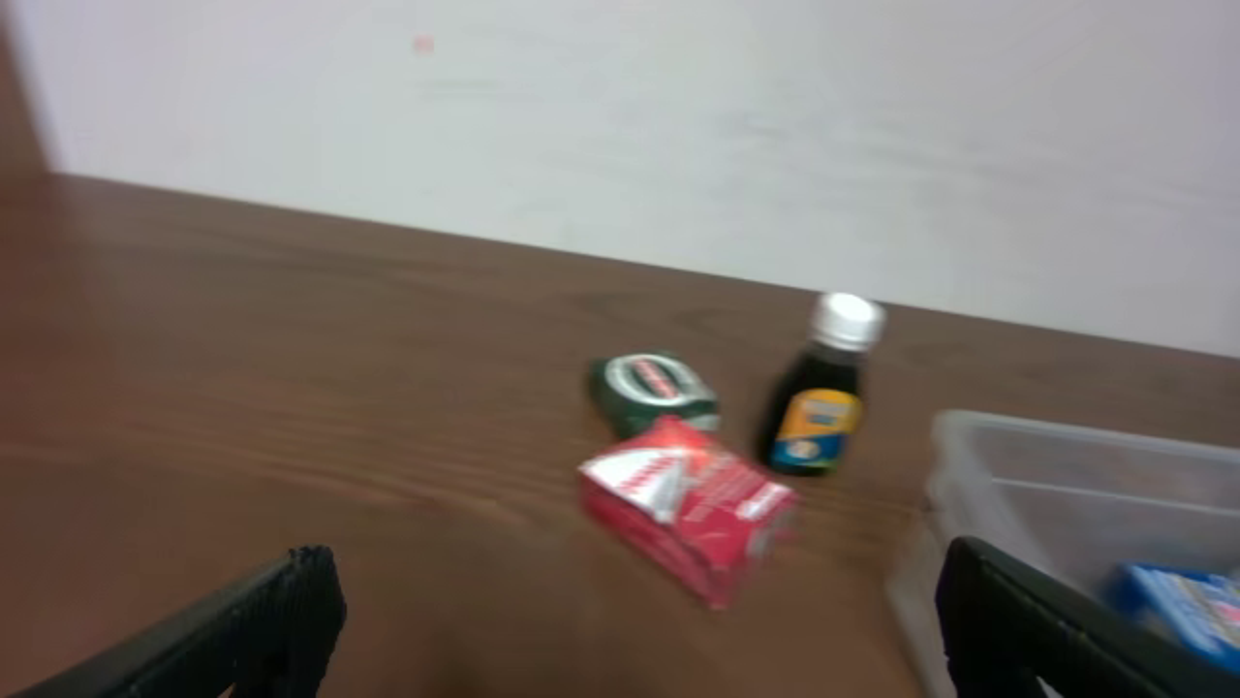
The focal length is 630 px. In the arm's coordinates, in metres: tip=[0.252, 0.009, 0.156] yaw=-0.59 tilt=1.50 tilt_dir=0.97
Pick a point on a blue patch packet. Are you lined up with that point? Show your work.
Blue patch packet: at (1182, 602)
Where the gripper would land if it went straight down: below the image
Gap right in the image: about 0.289 m
Gap up in the image: about 0.130 m
Image right, in the arm's axes = (cos(yaw), sin(yaw)) = (cos(-0.59), sin(-0.59)) = (0.831, -0.556)
Image up, in the arm's axes = (-sin(yaw), cos(yaw)) = (0.556, 0.831)
Move = gap right * image right + gap up * image up = 0.289 * (0.831, -0.556) + 0.130 * (0.556, 0.831) = (0.312, -0.053) m
Target = tip + move = (0.252, 0.009) + (0.312, -0.053) = (0.564, -0.044) m
Distance to move = sqrt(0.312^2 + (-0.053)^2) = 0.316 m
Lined up (within 0.02 m)? 0.316 >= 0.02, so no
